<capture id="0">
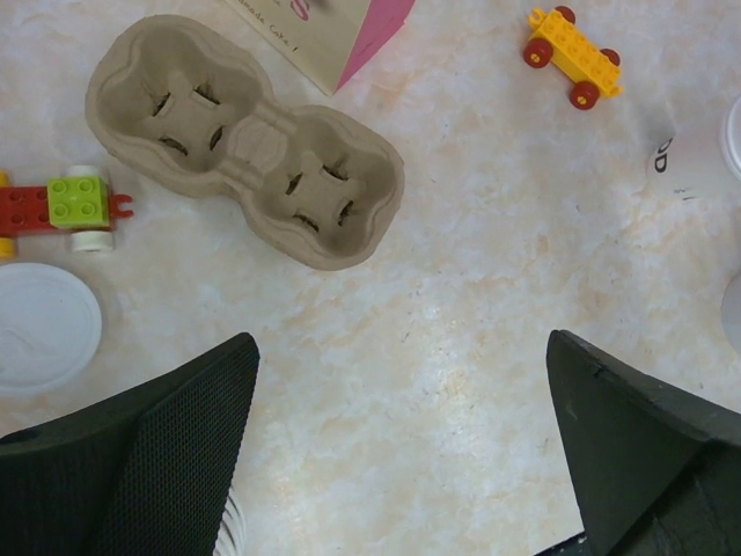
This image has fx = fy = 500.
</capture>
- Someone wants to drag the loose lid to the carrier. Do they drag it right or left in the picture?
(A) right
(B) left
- A
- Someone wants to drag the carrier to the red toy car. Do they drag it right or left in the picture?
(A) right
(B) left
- B
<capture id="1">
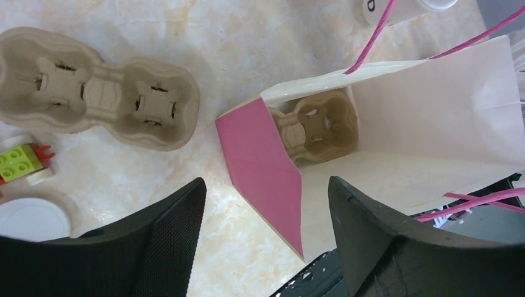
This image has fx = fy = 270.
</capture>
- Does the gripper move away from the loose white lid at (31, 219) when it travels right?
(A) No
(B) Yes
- B
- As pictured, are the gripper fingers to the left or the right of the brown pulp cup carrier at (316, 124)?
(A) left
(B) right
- A
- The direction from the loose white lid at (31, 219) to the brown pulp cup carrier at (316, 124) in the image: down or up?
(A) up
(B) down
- A
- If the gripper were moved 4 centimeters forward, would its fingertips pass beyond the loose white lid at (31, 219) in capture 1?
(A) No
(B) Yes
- A
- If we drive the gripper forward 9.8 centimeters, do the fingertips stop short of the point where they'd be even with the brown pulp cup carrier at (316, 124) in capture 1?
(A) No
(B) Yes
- B
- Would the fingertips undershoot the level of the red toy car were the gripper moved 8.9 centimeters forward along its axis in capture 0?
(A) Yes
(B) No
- A
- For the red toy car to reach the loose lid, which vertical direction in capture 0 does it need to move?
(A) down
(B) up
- A
